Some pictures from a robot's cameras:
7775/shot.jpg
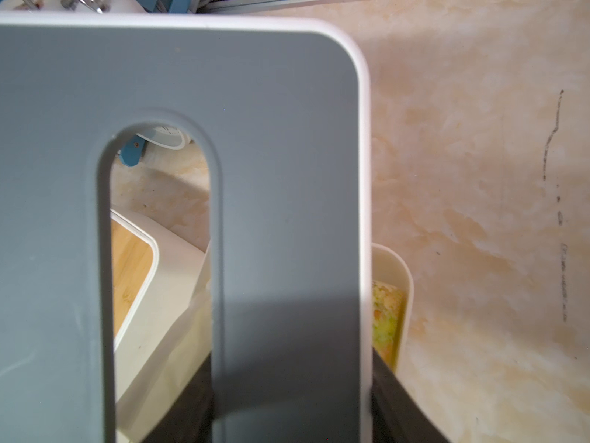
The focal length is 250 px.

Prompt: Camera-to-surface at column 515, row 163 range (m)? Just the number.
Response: 0.174

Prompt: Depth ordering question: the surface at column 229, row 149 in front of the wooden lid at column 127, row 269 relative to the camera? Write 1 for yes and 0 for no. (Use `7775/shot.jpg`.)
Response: 1

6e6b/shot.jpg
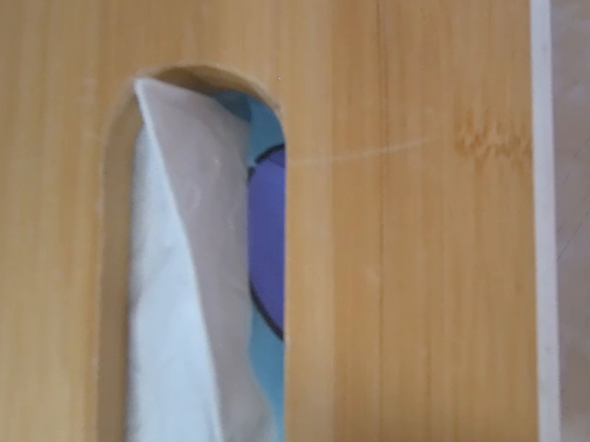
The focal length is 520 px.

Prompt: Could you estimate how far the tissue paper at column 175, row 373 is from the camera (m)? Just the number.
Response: 0.098

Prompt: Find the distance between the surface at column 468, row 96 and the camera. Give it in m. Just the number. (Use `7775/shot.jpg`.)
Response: 0.197

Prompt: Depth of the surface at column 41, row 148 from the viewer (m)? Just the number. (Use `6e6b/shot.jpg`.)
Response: 0.102

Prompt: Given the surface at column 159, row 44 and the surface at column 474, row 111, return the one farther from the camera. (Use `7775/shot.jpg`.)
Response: surface at column 474, row 111

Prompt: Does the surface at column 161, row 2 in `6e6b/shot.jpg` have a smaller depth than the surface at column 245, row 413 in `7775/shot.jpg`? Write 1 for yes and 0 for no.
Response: 0

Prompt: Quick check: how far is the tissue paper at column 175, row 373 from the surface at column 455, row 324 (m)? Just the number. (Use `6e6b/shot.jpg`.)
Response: 0.051

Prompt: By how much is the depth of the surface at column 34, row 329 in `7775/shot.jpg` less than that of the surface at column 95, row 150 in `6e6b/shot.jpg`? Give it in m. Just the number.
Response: 0.034

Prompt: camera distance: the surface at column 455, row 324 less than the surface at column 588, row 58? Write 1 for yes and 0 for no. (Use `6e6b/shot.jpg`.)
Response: 1

